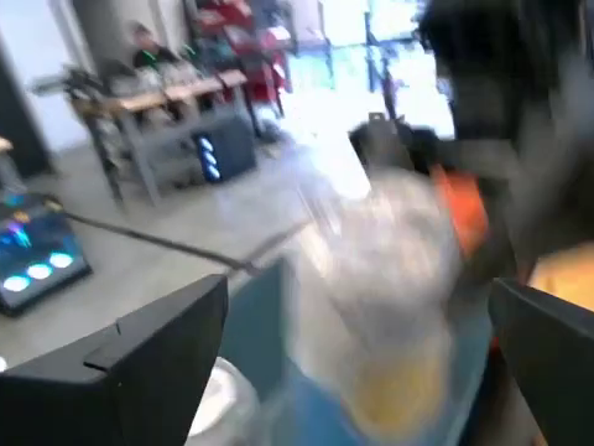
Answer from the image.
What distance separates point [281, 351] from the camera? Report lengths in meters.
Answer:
0.369 m, roughly.
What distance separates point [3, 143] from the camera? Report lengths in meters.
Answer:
2.310 m, roughly.
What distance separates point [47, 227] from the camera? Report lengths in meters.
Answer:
2.354 m, roughly.
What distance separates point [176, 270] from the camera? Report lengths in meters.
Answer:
2.343 m, roughly.
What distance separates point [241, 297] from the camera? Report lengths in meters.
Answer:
0.334 m, roughly.
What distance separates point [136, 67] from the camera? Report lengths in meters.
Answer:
3.442 m, roughly.
